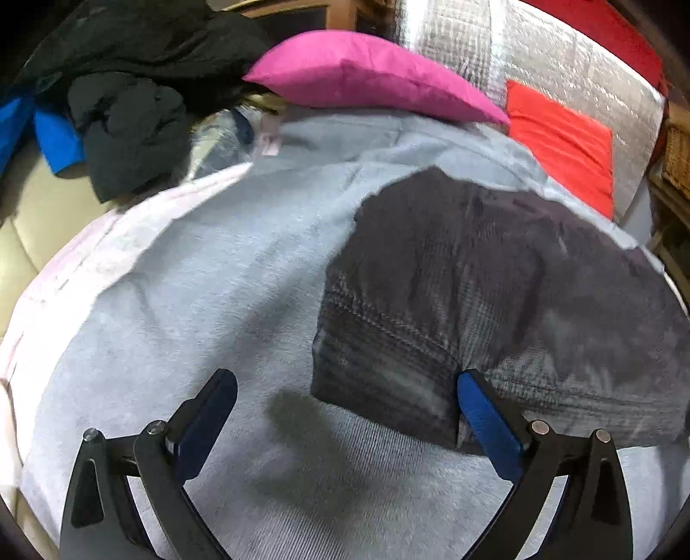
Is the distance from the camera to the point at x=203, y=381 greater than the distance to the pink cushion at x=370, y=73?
No
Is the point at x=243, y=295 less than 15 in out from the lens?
Yes
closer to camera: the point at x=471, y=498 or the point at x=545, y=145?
The point at x=471, y=498 is closer.
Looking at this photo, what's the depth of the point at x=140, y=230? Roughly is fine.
Somewhere near 9 in.
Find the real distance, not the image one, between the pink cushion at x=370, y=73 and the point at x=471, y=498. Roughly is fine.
I'd say 17 in.
